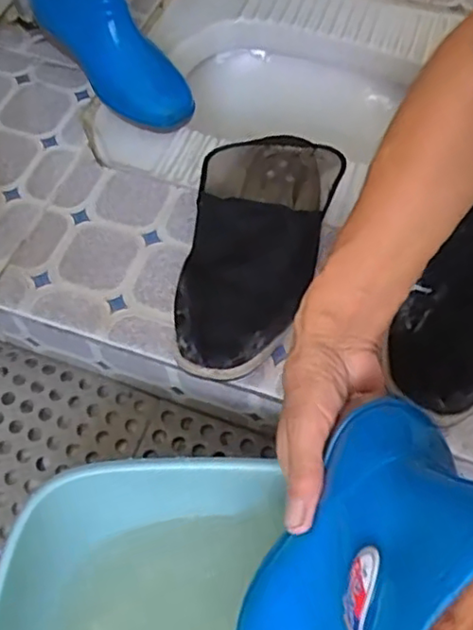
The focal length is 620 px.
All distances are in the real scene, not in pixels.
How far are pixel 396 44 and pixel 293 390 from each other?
0.538 m

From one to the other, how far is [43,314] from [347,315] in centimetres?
28.5

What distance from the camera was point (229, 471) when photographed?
47.7cm

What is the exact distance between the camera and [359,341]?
0.413 metres

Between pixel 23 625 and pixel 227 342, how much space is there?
0.244 meters

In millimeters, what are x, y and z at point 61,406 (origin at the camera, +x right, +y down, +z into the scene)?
(-168, 86, 616)

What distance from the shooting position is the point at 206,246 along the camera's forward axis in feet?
1.749

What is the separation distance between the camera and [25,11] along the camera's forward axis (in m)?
0.754

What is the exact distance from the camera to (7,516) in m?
0.576

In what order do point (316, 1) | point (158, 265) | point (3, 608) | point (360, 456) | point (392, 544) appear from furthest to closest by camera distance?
1. point (316, 1)
2. point (158, 265)
3. point (3, 608)
4. point (360, 456)
5. point (392, 544)

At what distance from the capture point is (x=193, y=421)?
61.3 cm

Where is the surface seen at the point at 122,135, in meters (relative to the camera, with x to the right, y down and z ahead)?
(-0.126, -0.200, 0.675)

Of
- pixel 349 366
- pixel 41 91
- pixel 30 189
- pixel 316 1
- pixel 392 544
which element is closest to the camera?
pixel 392 544

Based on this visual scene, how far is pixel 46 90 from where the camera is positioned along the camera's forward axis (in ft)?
2.293

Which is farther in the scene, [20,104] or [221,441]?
[20,104]

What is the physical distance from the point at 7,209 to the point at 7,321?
11.7 cm

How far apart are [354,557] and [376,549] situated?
16mm

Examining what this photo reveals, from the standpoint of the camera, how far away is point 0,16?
0.765 m

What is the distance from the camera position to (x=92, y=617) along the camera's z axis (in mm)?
486

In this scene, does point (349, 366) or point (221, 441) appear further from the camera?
point (221, 441)

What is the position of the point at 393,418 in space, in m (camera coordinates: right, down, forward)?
(0.087, 0.057, 0.352)

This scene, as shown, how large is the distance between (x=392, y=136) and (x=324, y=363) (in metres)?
0.157

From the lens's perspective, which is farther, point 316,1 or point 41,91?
point 316,1
